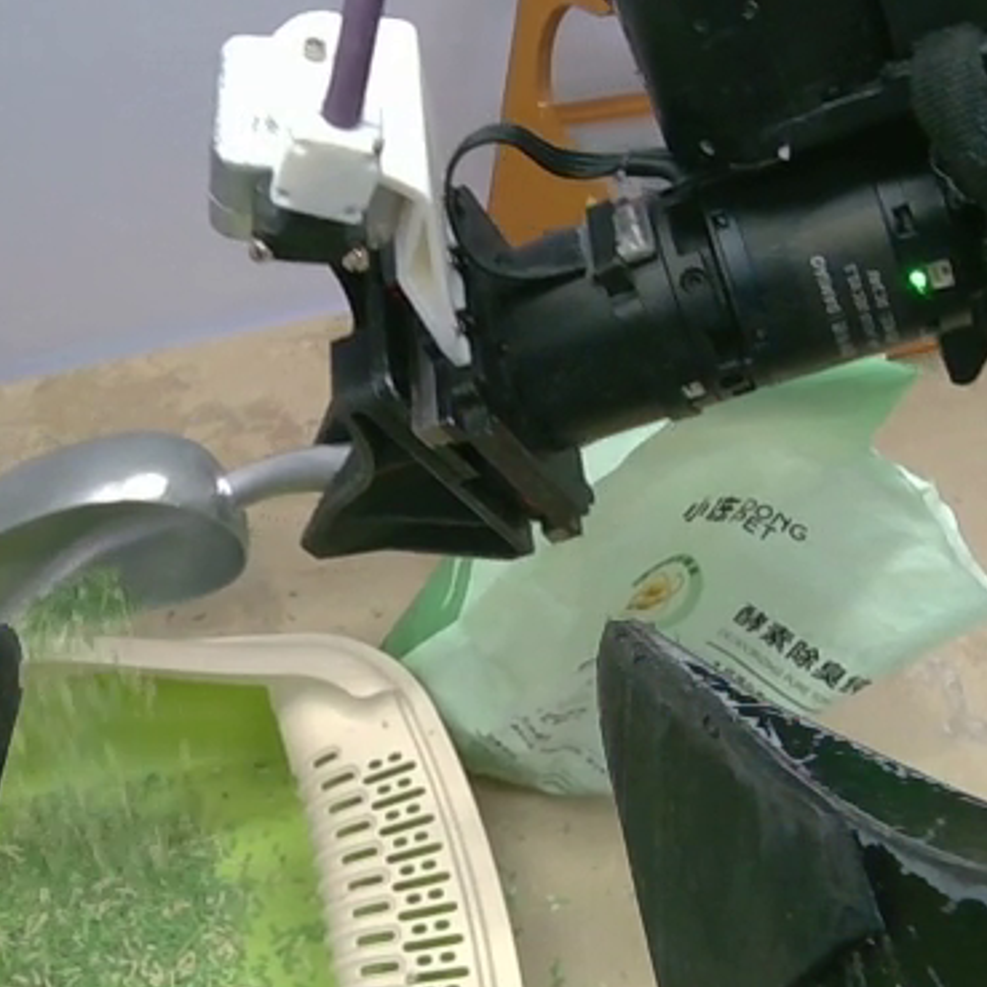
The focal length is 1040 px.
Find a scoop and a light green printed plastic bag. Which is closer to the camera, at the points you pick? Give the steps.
Scoop: pixel (145, 506), depth ≈ 33.4 cm
Light green printed plastic bag: pixel (752, 528), depth ≈ 43.5 cm
Compare the depths: 33.4 < 43.5
Closer to the camera: scoop
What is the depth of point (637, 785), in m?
0.129
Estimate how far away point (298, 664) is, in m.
0.508
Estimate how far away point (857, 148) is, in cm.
22.8
